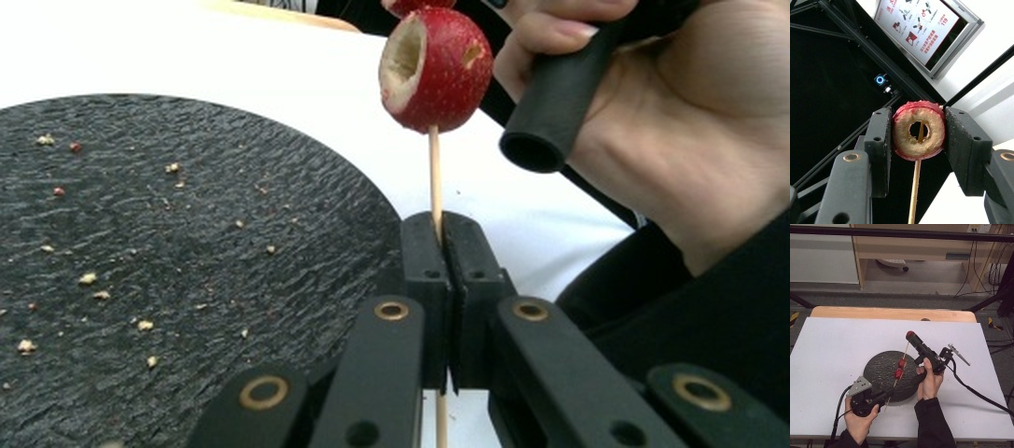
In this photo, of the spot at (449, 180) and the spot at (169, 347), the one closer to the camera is the spot at (169, 347).
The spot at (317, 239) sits 21.6 cm from the camera.
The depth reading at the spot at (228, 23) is 39.8 cm.
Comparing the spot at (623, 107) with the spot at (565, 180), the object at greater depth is the spot at (565, 180).
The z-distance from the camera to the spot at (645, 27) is 15.7 cm.
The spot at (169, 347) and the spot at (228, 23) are 36.1 cm apart.
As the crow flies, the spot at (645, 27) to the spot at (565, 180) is 31.2 cm.
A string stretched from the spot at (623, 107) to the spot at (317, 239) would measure 15.2 cm.
